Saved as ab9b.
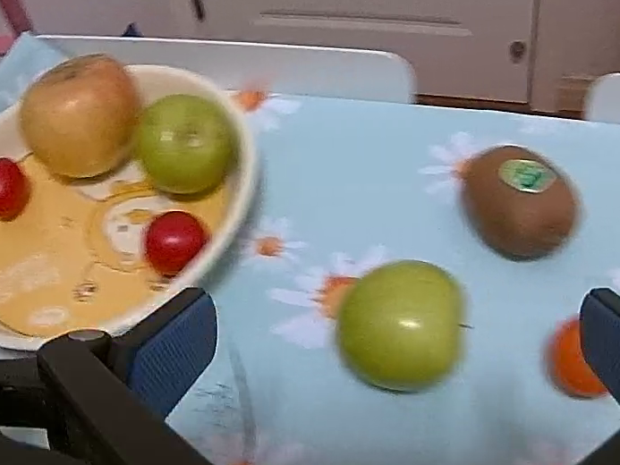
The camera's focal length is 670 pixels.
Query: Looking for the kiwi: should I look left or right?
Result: right
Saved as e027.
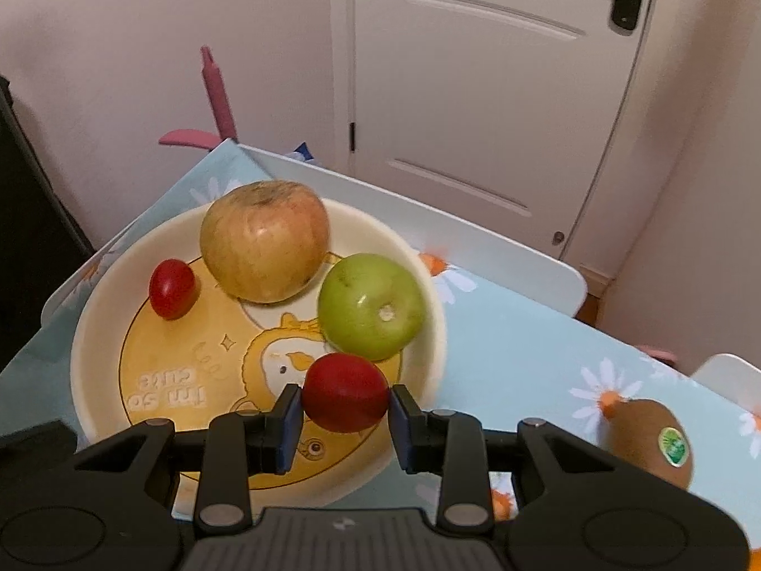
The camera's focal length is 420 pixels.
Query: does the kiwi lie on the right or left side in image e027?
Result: right
